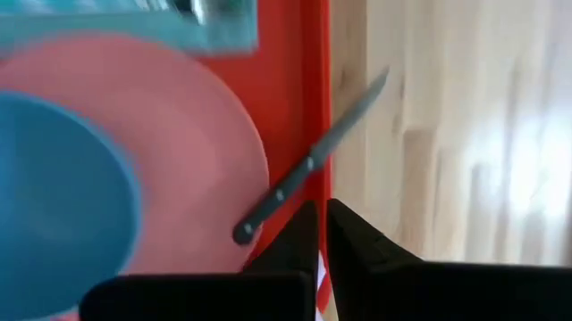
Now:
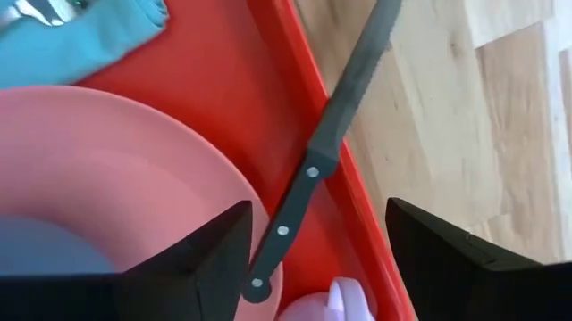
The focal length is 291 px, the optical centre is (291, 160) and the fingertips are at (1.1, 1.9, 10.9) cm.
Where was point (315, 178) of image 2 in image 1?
[310, 167]
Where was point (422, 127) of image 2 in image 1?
[368, 165]
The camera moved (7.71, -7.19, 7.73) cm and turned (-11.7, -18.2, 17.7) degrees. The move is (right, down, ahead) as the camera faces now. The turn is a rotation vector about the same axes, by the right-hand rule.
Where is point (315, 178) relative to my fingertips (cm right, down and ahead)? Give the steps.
Same point in image 1: (310, 167)
Lens distortion: small
Corrected for the turn = (310, 167) rotated by (11.7, 18.2, -17.7) degrees = (400, 84)
Disparity in y = 84 - 178 = -94 px
Pixels from centre = 84 - 160 = -76 px
Depth = (focal length × move down - pixels from centre × move ahead) / disparity = (291 × (-7.19) - (-76) × 7.73) / (-94) = (-2092.29 - (-587.48)) / (-94) = -1504.81 / (-94) = 16.0 cm
Right of the camera = (x - centre x) × depth / focal length = (315 - 291) × 16.0 / 291 = 1.3 cm
Down from the camera = (y - centre y) × depth / focal length = (178 - 160) × 16.0 / 291 = 1.0 cm
Offset = (right, down, depth) - fingertips = (1.3, 1.0, 16.0) - (1.1, 1.9, 10.9) = (0.2, -0.9, 5.1) cm
Would the fingertips close on that exact spot? no
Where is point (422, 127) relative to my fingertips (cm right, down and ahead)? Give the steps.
Same point in image 1: (368, 165)
Lens distortion: small
Corrected for the turn = (368, 165) rotated by (11.7, 18.2, -17.7) degrees = (470, 57)
Disparity in y = 57 - 127 = -70 px
Pixels from centre = 57 - 160 = -103 px
Depth = (focal length × move down - pixels from centre × move ahead) / disparity = (291 × (-7.19) - (-103) × 7.73) / (-70) = (-2092.29 - (-796.19)) / (-70) = -1296.1 / (-70) = 18.5 cm
Right of the camera = (x - centre x) × depth / focal length = (422 - 291) × 18.5 / 291 = 8.3 cm
Down from the camera = (y - centre y) × depth / focal length = (127 - 160) × 18.5 / 291 = -2.1 cm
Offset = (right, down, depth) - fingertips = (8.3, -2.1, 18.5) - (1.1, 1.9, 10.9) = (7.2, -4.0, 7.6) cm
Would the fingertips close on that exact spot? no
